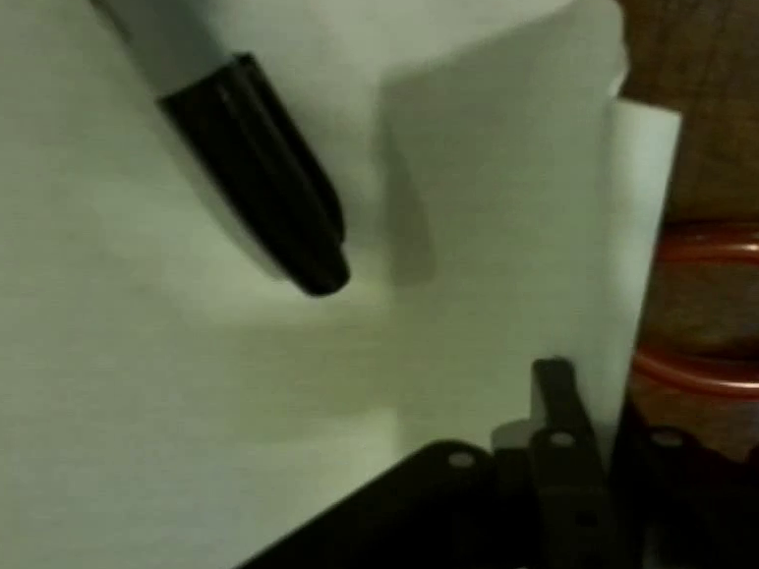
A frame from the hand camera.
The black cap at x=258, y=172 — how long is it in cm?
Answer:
About 5.0 centimetres
